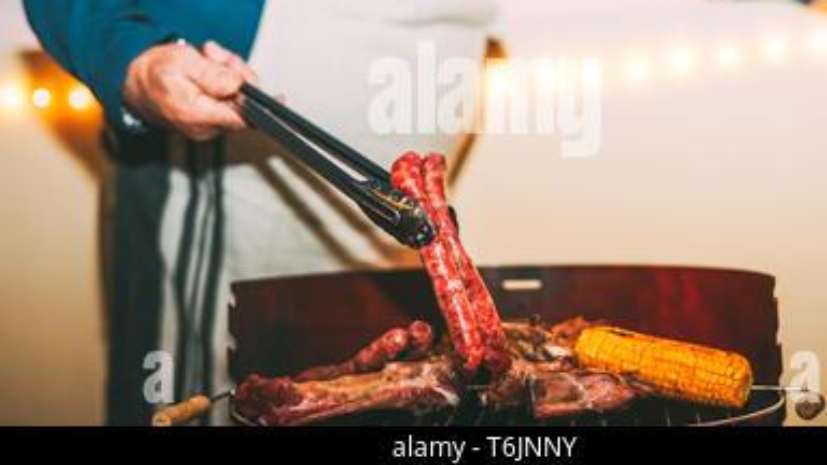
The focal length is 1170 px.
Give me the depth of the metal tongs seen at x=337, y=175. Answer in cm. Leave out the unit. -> 98.1
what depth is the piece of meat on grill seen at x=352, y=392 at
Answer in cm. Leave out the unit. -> 99.5
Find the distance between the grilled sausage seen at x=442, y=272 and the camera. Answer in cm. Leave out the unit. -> 100.3
